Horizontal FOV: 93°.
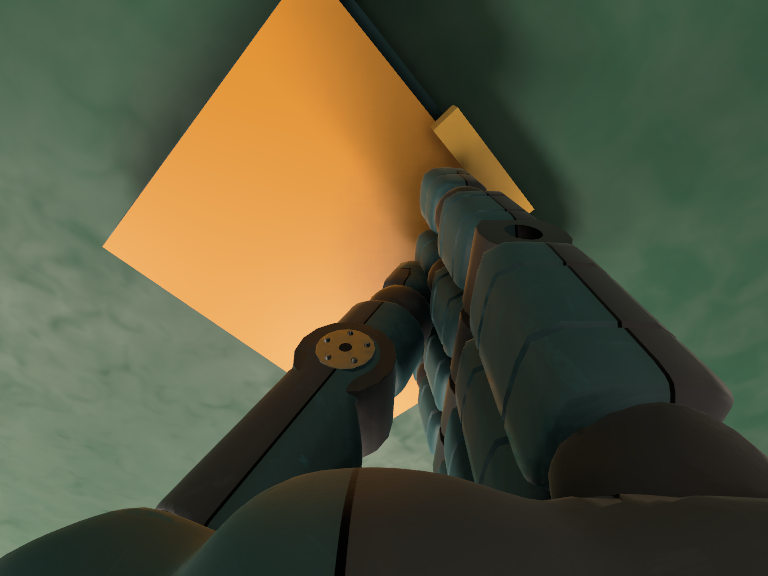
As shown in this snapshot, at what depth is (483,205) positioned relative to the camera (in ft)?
0.366

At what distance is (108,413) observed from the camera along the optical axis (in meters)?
0.342

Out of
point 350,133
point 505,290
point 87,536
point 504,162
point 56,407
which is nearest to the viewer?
point 87,536

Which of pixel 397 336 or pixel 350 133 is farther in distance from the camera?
pixel 350 133

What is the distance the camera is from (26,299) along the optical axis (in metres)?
0.276

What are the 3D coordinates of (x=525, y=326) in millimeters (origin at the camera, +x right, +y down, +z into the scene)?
(25, 7, 64)

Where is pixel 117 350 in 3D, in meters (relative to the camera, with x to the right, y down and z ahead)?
(-0.220, 0.052, 0.302)

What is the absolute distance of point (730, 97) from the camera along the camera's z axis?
0.676 ft

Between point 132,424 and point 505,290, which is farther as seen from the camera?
point 132,424

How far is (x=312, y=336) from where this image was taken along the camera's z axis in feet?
0.387

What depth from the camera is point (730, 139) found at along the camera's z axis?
0.217 meters

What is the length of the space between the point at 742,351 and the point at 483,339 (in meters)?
0.354

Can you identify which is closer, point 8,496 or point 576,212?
point 576,212

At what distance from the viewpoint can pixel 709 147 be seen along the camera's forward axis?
22.0 cm

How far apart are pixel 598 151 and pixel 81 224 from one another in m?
0.335

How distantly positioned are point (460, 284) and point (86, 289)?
29.1cm

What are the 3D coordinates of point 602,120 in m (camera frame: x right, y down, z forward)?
(0.127, -0.097, 0.212)

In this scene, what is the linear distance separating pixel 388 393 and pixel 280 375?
0.756 feet

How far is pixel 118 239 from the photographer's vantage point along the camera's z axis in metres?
0.195

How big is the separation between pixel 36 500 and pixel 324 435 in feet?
1.793

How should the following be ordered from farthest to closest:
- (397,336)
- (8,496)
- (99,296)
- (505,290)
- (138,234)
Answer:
(8,496) > (99,296) > (138,234) > (397,336) > (505,290)

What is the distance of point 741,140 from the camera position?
0.218 metres

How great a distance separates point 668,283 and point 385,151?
23.8cm
